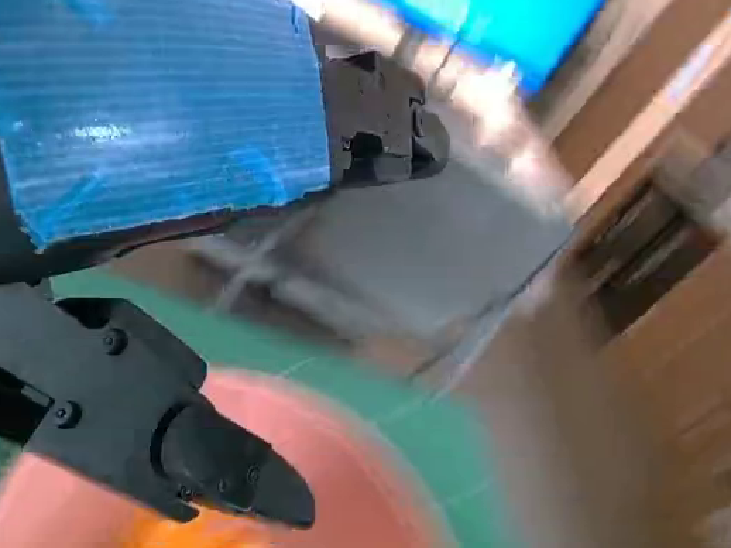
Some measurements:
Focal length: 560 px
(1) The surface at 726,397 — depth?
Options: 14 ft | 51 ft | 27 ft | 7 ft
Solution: 7 ft
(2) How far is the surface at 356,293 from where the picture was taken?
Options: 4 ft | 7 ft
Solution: 4 ft
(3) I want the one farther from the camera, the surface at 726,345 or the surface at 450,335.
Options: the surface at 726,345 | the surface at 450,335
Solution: the surface at 726,345
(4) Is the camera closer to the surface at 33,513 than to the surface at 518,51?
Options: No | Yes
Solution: Yes
